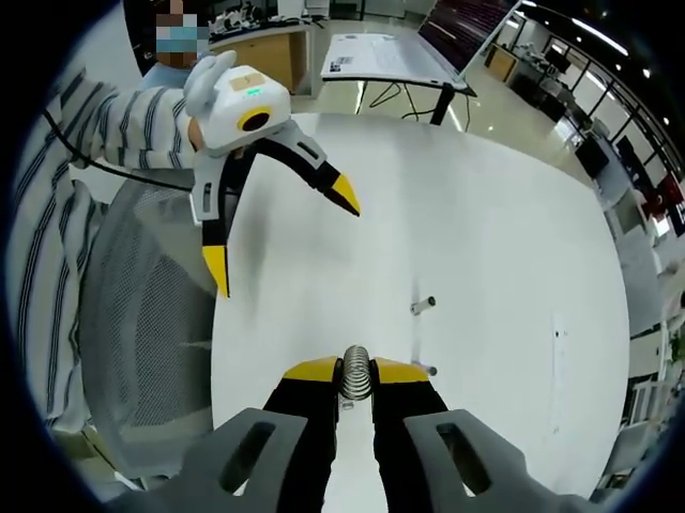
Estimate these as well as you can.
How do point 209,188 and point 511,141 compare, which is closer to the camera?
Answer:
Point 209,188.
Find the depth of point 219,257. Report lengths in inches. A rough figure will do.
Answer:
7 inches.
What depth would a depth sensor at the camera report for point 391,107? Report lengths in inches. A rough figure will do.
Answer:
62 inches.
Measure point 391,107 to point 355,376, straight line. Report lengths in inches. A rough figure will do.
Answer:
80 inches.
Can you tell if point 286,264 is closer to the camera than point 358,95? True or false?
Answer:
True.
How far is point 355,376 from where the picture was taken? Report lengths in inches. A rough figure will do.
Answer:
4 inches.
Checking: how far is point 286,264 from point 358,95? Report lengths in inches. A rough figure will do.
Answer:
80 inches.
